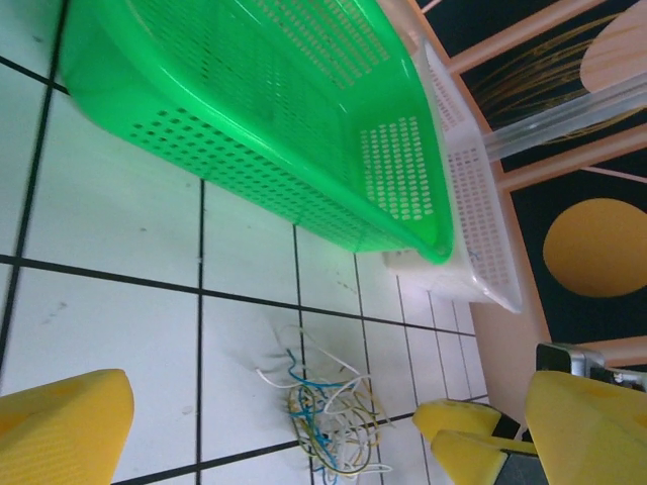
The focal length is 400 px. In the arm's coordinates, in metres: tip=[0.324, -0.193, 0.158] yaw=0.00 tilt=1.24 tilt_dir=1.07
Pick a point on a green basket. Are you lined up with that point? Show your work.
Green basket: pixel (290, 103)
Going straight down, the gripper lands at: (42, 425)
Error right in the picture ≈ 0.127 m
Error up in the picture ≈ 0.306 m
Picture right, in the arm's axes = (cos(yaw), sin(yaw)) = (cos(0.00), sin(0.00)) = (1.000, 0.000)
Picture up, in the arm's axes = (-sin(yaw), cos(yaw)) = (0.000, 1.000)
Move = error right × picture right + error up × picture up = 0.127 × (1.000, 0.000) + 0.306 × (0.000, 1.000) = (0.127, 0.306) m
Goal = tip + move = (0.324, -0.193) + (0.127, 0.306) = (0.451, 0.113) m
Distance to move = √(0.127² + 0.306²) = 0.331 m
Lined up (within 0.02 m)? 0.331 ≥ 0.02, so no
